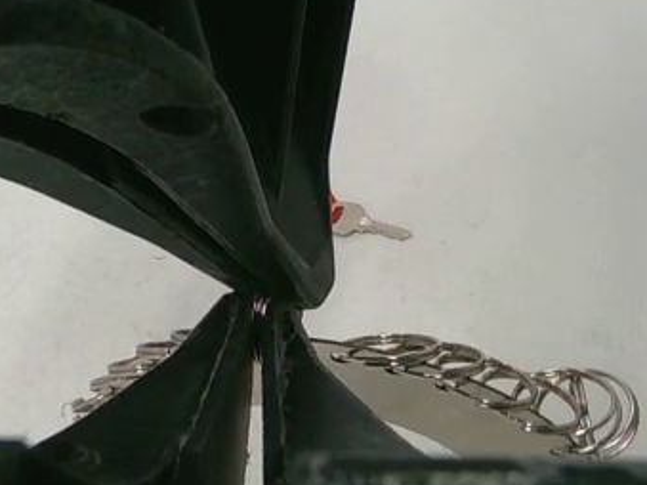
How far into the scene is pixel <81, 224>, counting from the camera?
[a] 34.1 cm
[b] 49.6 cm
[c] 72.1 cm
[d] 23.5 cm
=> b
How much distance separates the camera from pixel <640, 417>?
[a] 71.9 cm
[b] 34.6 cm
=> b
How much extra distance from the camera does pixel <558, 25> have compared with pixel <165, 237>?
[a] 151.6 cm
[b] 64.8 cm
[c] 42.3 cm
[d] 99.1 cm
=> c
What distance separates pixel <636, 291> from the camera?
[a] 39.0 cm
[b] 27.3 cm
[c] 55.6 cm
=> a
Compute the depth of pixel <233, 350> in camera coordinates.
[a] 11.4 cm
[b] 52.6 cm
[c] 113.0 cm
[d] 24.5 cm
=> a
